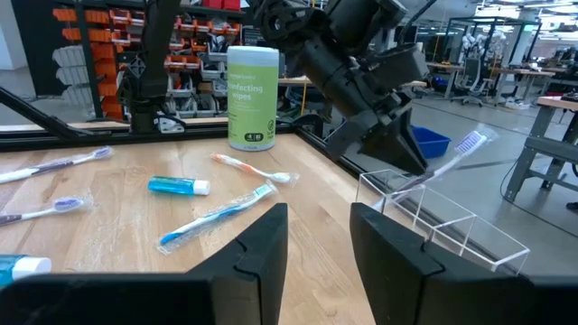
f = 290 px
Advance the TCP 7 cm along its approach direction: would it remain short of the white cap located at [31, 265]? Yep.
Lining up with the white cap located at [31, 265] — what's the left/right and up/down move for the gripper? Left: 26.4 cm and down: 13.7 cm.
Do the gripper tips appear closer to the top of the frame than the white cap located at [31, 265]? Yep.
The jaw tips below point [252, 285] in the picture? Nope.
